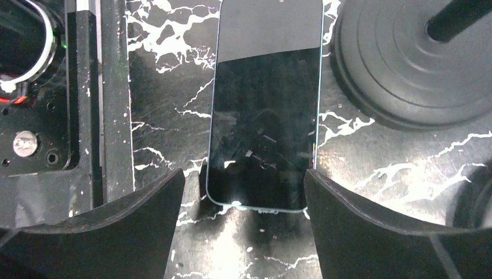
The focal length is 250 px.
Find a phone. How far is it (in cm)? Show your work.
Location: (263, 126)
Endpoints: (213, 100), (318, 107)
Apparent span = √((318 - 213)² + (107 - 100)²) = 105 px
Actual span ≈ 7.2 cm
Depth = focal length · actual span / apparent span = 250 · 7.2 / 105 = 17.1 cm
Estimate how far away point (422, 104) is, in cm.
14.5
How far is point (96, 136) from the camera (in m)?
0.20
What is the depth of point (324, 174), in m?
0.17
